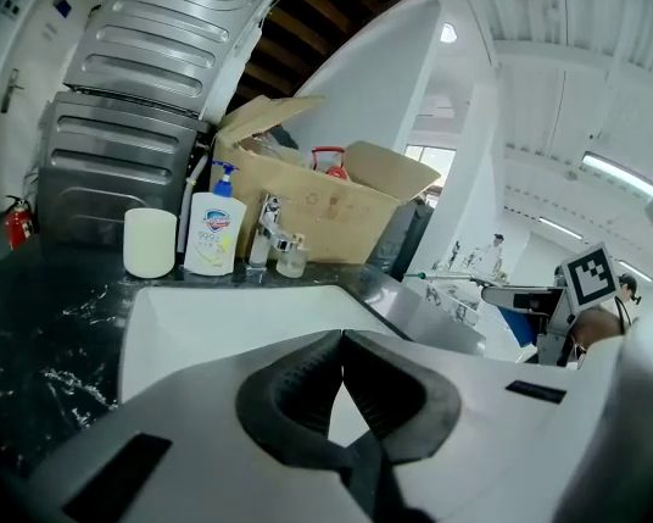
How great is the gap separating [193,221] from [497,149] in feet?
12.238

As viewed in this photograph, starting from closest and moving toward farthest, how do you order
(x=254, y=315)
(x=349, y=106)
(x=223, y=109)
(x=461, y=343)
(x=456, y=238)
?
(x=254, y=315), (x=461, y=343), (x=223, y=109), (x=349, y=106), (x=456, y=238)

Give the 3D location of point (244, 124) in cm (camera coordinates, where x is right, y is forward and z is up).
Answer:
(-24.3, 42.6, 38.4)

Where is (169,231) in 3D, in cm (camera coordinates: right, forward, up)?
(-26.0, 25.5, 4.5)

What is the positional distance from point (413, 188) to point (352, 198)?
33.2 cm

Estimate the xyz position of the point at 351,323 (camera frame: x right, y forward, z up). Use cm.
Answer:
(5.0, 37.3, -13.0)

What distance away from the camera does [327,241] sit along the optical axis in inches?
21.96

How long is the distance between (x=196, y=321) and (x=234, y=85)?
2.268ft

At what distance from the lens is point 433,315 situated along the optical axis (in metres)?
0.500

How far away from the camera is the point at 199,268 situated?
0.310 metres

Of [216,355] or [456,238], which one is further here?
[456,238]

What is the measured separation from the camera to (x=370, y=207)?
55.6cm

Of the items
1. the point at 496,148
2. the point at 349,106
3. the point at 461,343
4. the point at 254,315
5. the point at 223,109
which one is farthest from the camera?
the point at 496,148

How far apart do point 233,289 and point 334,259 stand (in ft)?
1.181

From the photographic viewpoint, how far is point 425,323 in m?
0.439

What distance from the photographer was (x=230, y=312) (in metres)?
0.285

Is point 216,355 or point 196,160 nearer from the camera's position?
point 216,355

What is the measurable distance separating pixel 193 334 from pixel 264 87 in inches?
85.71

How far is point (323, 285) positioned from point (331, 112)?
4.772 ft

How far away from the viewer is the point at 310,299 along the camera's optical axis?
0.411m

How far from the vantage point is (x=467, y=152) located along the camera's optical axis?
1.193 meters

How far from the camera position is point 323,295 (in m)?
0.444
